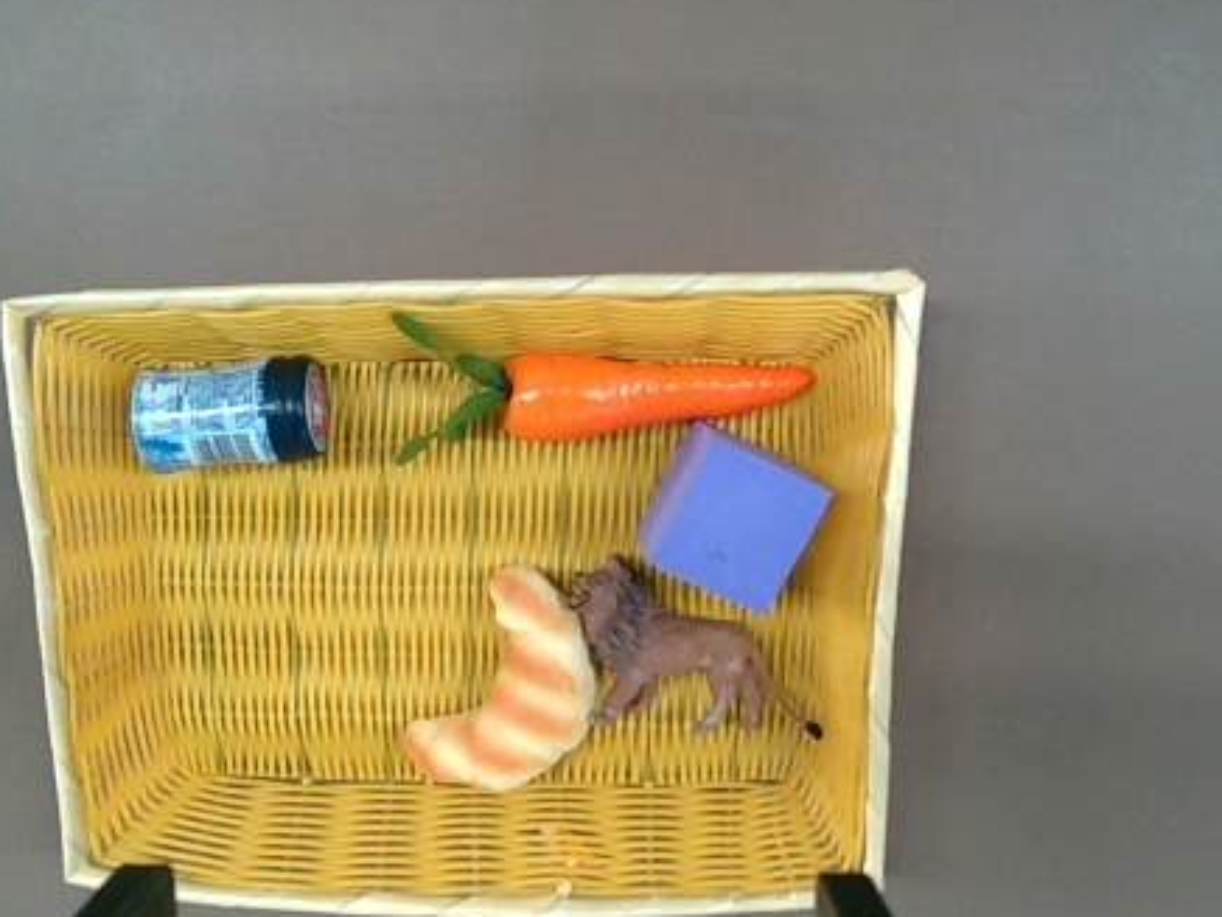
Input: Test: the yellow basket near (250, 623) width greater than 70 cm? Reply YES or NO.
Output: NO
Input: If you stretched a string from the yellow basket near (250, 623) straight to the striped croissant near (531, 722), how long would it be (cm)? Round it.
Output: 15 cm
